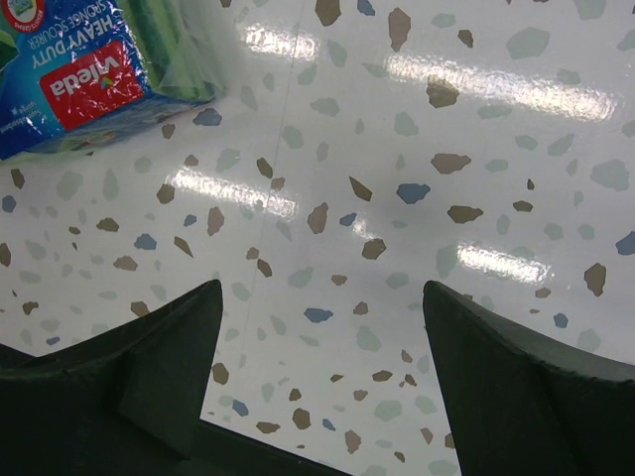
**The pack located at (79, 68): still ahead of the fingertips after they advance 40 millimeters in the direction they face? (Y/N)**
Y

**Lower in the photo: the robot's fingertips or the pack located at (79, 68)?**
the robot's fingertips

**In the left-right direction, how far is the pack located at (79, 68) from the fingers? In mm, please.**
left: 117

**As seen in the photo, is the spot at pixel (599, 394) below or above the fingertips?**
below

